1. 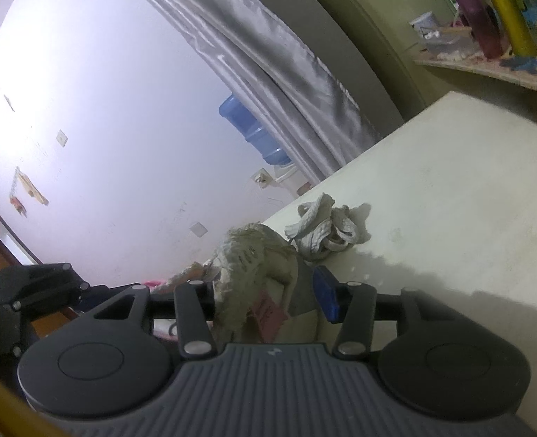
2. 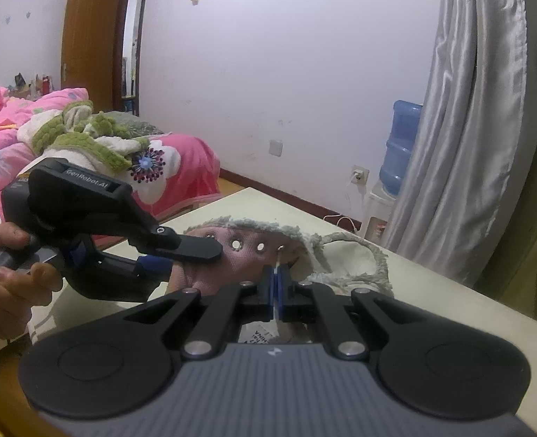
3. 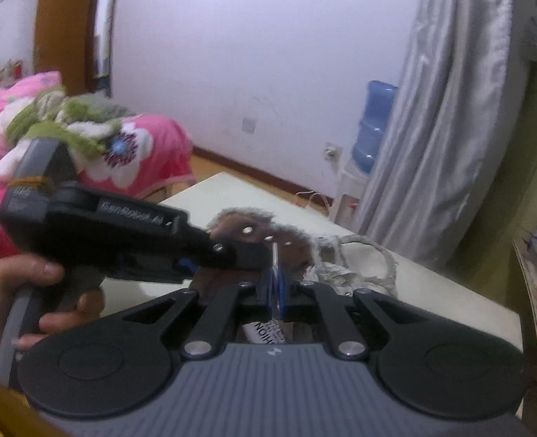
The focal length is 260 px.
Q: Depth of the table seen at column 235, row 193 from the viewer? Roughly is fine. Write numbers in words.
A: Forty-one centimetres.
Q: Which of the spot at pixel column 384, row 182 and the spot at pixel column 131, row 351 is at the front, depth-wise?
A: The spot at pixel column 131, row 351.
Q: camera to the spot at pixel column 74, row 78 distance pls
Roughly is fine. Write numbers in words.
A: Two hundred twenty centimetres.
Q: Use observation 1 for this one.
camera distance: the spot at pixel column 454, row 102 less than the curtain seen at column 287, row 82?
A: Yep.
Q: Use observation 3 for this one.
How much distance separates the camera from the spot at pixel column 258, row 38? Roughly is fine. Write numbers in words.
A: One hundred nineteen centimetres.
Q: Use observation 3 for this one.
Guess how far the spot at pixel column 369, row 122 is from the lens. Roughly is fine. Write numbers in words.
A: Ninety-five centimetres.
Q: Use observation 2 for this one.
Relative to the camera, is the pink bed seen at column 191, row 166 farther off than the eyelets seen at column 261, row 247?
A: Yep.
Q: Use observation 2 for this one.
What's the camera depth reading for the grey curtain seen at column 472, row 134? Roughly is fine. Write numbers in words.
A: Forty-seven centimetres.
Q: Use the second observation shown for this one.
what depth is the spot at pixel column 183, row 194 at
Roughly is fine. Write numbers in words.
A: Eighty-two centimetres.
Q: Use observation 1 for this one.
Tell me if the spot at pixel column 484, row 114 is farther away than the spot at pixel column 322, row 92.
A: Nope.
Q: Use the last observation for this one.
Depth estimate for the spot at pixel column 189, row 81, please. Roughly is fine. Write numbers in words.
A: One hundred fifty-five centimetres.
